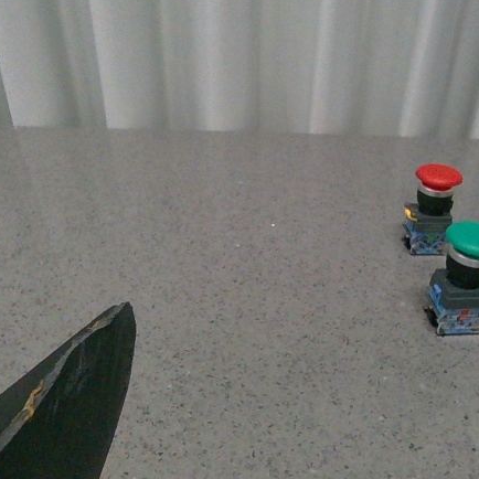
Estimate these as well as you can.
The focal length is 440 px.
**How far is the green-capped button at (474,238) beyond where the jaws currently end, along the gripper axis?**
About 15.6cm.

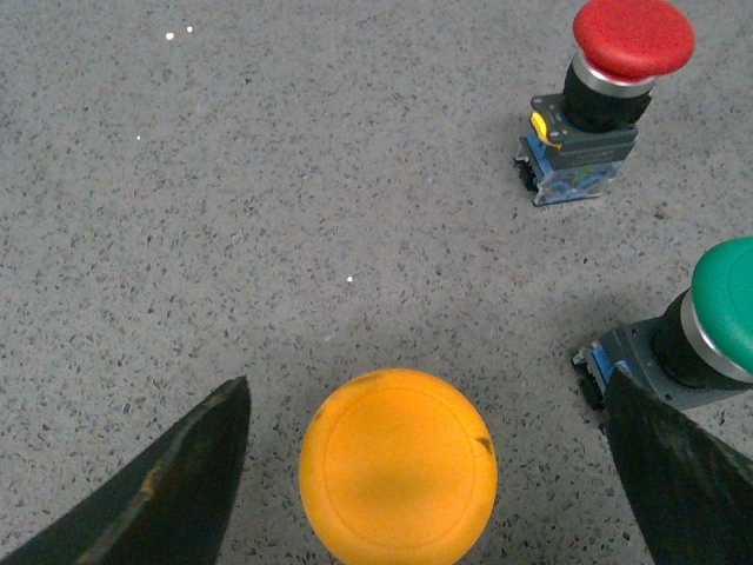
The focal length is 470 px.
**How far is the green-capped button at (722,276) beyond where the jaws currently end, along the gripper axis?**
About 1.7cm.

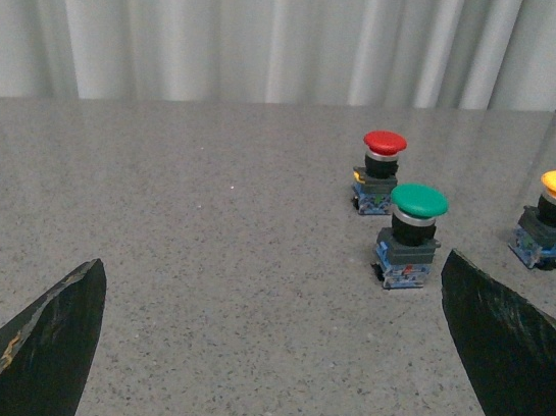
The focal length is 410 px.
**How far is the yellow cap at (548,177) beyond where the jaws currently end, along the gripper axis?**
About 19.1cm.

